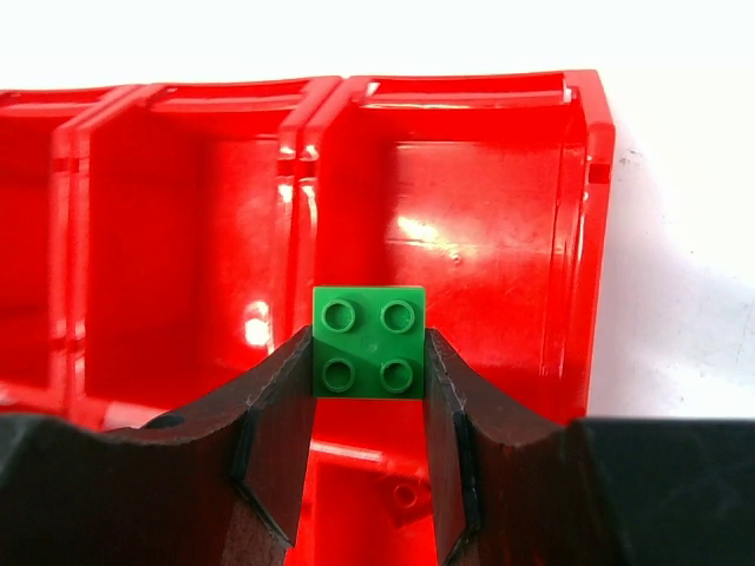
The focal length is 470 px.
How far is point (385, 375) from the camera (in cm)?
13.4
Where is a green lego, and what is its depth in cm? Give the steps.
Position in the image: (368, 329)
Endpoints: (369, 287), (369, 397)
Apparent size = 397 - 287 = 110 px
Real size ≈ 3.2 cm
Distance from the camera = focal length · real size / apparent size = 470 · 3.2 / 110 = 13.7 cm
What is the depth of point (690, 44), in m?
0.22
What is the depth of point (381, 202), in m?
0.25
